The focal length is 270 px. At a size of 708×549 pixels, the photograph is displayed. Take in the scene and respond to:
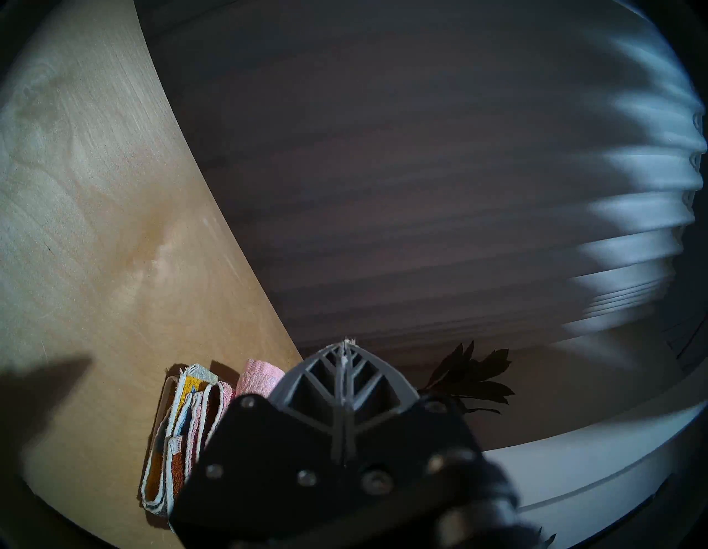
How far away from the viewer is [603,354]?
1.45m

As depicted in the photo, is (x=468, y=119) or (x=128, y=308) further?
(x=468, y=119)

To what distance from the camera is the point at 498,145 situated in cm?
83.9

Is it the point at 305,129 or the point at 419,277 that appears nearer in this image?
the point at 305,129

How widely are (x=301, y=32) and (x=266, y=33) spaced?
0.10 metres

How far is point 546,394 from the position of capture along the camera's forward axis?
1381 millimetres

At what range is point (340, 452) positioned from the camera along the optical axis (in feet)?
0.21

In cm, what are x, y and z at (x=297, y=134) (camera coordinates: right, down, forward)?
(-16.4, -43.8, 82.1)

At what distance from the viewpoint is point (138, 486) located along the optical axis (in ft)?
0.59

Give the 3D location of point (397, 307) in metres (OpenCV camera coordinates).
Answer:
(0.230, 0.165, 1.290)

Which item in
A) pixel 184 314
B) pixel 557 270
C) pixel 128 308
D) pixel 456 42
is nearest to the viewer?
pixel 128 308

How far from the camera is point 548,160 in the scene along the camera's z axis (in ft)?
2.85

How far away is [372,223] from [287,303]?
56.3 centimetres

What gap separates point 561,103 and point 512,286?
80.4cm

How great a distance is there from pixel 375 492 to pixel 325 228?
1000 mm

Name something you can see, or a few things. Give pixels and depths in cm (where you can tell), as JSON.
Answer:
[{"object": "patterned towel", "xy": [179, 441], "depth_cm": 21.9}, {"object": "pink towel", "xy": [258, 380]}]

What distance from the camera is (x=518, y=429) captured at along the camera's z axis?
4.196 feet

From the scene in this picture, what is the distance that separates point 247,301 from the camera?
17.39 inches
